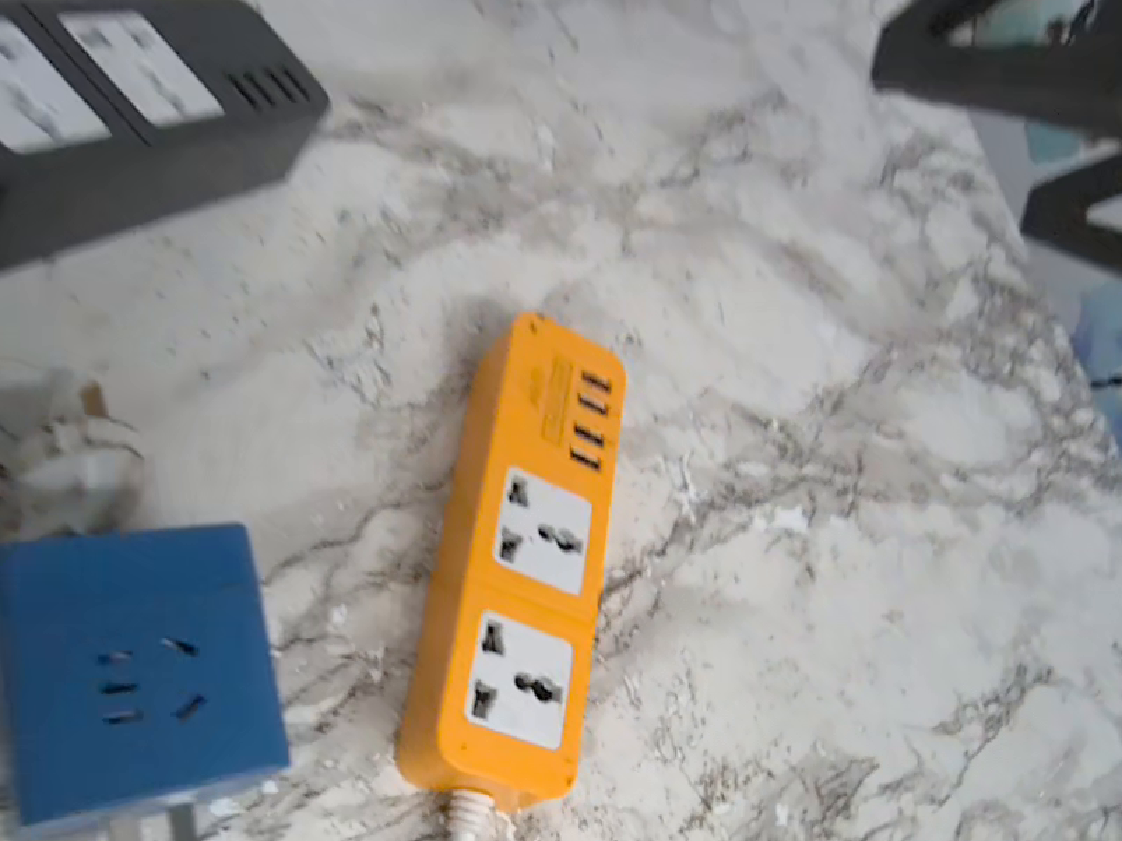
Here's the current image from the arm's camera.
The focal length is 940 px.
For the blue cube plug at (126, 616), is its width over 8 cm? Answer yes or no. no
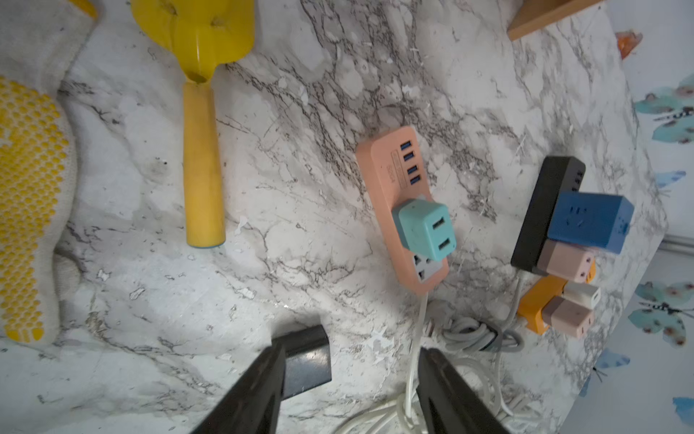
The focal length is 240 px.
For the teal plug at (423, 219), is its width over 2.7 cm? Answer yes or no. yes
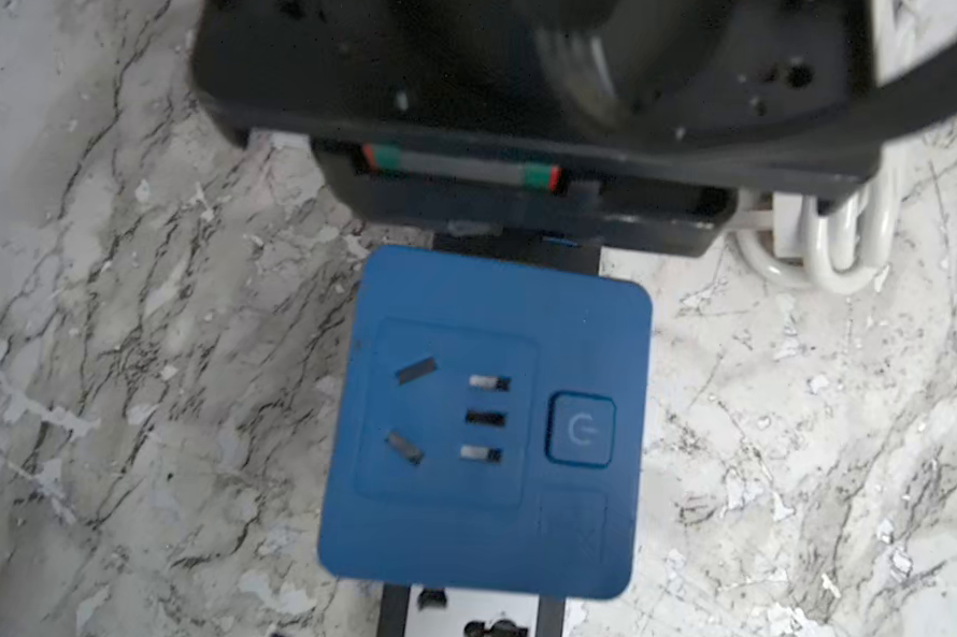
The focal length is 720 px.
For the blue cube socket at (491, 411), is its width over 4 cm? Answer yes or no. yes
